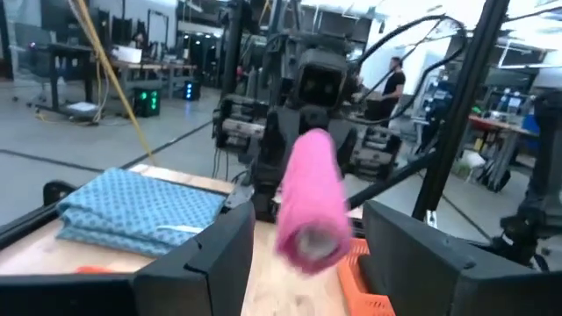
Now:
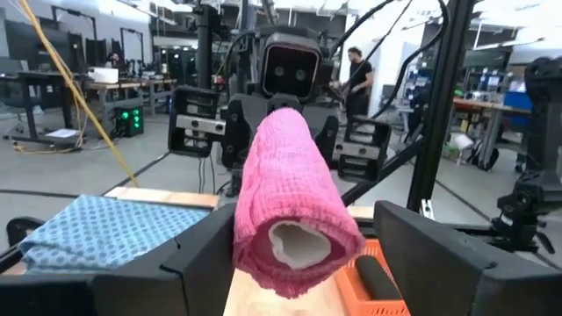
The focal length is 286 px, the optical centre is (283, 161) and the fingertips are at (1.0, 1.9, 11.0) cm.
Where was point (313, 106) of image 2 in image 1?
[338, 119]
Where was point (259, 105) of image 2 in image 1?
[292, 116]
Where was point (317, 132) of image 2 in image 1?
[340, 145]
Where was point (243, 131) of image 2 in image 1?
[278, 138]
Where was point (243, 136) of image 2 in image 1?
[278, 142]
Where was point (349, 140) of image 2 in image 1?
[365, 145]
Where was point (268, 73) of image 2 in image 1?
[301, 86]
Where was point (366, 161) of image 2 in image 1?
[379, 164]
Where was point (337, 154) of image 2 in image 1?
[354, 158]
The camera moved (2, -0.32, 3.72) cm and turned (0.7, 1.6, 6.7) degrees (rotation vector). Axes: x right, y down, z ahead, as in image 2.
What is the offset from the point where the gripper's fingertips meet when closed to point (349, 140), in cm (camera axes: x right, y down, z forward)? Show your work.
In image 1: (365, 145)
Lens distortion: small, but the point shifts too little to triangulate reliably
Estimated depth ≈ 25.7 cm
Right of the camera = (x − centre x) × depth / focal length = (349 − 283) × 25.7 / 286 = 5.9 cm
Down from the camera = (y − centre y) × depth / focal length = (140 − 161) × 25.7 / 286 = -1.9 cm
Offset = (right, down, depth) − fingertips = (5.9, -1.9, 25.7) − (1.0, 1.9, 11.0) = (4.9, -3.8, 14.7) cm
Would closing now pinch that exact spot? no
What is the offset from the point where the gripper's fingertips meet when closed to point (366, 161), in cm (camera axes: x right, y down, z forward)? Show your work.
In image 1: (379, 164)
Lens distortion: small
Without the rotation = (379, 164) rotated by (-0.7, -1.6, -6.7) degrees = (370, 157)
Shift in x = 370 − 366 = 4 px, too small to triangulate
Estimated depth ≈ 25.9 cm
Right of the camera = (x − centre x) × depth / focal length = (366 − 283) × 25.9 / 286 = 7.5 cm
Down from the camera = (y − centre y) × depth / focal length = (161 − 161) × 25.9 / 286 = 0.0 cm
Offset = (right, down, depth) − fingertips = (7.5, 0.0, 25.9) − (1.0, 1.9, 11.0) = (6.5, -1.9, 14.9) cm
Would closing now pinch that exact spot? no
